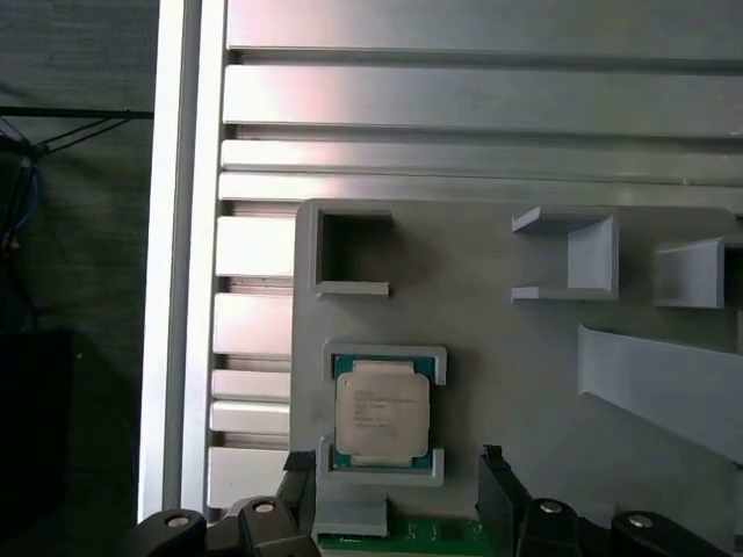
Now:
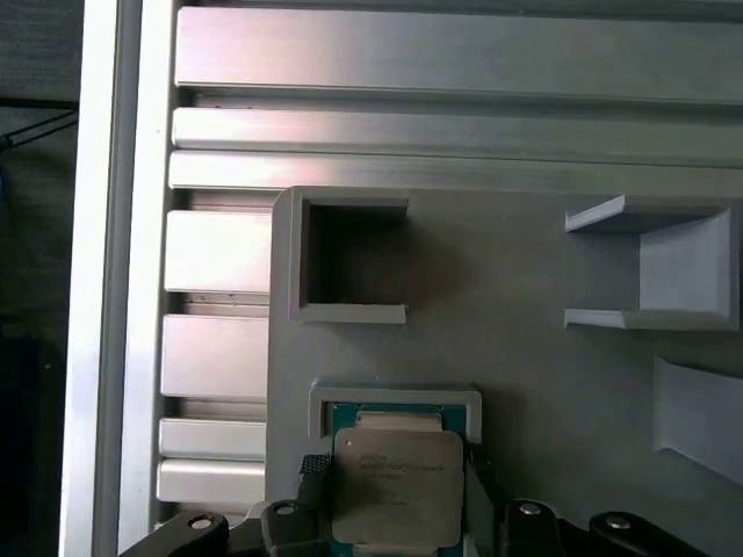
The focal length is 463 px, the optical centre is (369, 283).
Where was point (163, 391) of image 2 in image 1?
[214, 350]
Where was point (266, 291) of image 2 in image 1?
[290, 275]
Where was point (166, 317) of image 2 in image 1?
[217, 295]
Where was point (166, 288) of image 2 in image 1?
[217, 273]
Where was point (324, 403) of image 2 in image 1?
[332, 355]
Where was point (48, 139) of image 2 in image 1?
[80, 145]
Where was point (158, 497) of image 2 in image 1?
[211, 428]
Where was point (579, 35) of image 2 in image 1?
[525, 83]
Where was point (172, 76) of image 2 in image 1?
[221, 116]
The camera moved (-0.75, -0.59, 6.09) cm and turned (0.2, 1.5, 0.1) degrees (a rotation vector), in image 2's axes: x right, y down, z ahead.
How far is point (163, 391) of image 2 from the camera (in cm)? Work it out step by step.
Match in image 1: (214, 350)
Lens distortion: small
With the camera's turn undone = (214, 350) rotated by (-0.2, -1.5, -0.1) degrees = (200, 353)
Shift in y = 353 - 391 = -38 px
Pixels from centre = 353 - 283 = 70 px
Depth = (focal length * move down - pixels from centre * move ahead) / shift = (463 * (-0.59) - 70 * 6.09) / (-38) = (-273.17 - 426.3) / (-38) = -699.47 / (-38) = 18.4 cm
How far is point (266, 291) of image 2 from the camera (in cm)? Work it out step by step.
Match in image 1: (290, 275)
Lens distortion: small
With the camera's turn undone = (290, 275) rotated by (-0.2, -1.5, -0.1) degrees = (277, 277)
Shift in y = 277 - 291 = -14 px
Pixels from centre = 277 - 283 = -6 px
Depth = (focal length * move down - pixels from centre * move ahead) / shift = (463 * (-0.59) - (-6) * 6.09) / (-14) = (-273.17 - (-36.54)) / (-14) = -236.63 / (-14) = 16.9 cm
